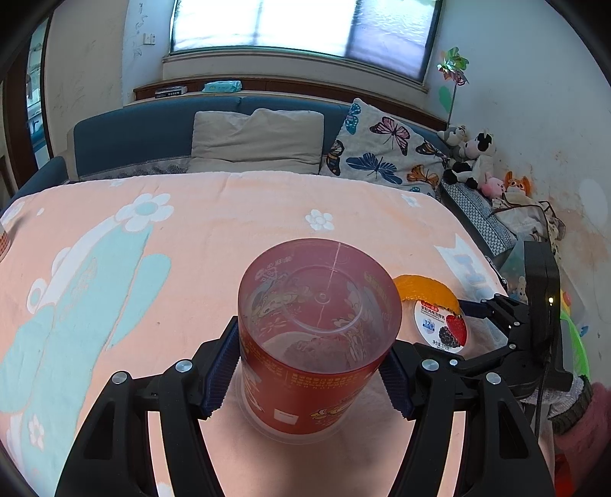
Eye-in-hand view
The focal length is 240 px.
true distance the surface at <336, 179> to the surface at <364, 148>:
0.646 metres
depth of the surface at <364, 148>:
0.925 metres
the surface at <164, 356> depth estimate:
0.164 metres
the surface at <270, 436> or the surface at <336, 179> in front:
The surface at <270, 436>
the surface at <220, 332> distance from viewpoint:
0.191 metres
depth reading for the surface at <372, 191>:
0.406 metres
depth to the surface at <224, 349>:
0.083 metres
